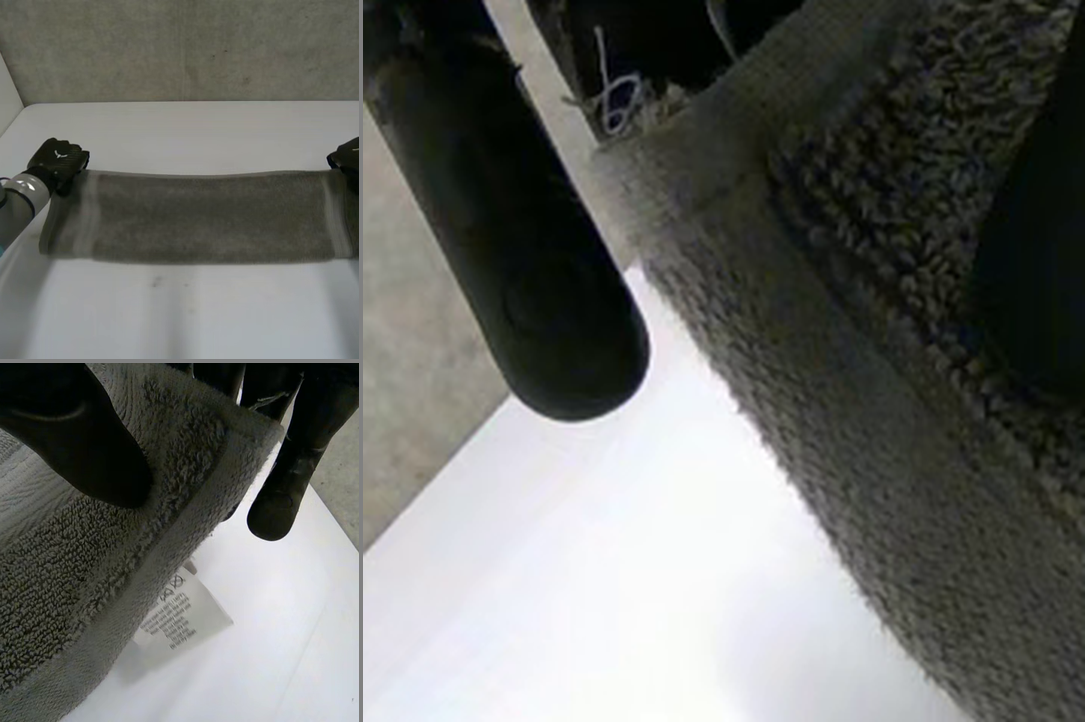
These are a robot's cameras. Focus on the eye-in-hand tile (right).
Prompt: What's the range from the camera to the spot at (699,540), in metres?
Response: 0.36 metres

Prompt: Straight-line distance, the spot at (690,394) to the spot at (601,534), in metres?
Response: 0.06 metres

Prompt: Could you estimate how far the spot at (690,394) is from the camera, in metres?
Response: 0.44 metres

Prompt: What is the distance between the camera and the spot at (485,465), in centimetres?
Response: 56 centimetres

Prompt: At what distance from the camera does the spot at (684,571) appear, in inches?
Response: 14 inches

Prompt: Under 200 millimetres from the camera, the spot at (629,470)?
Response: No

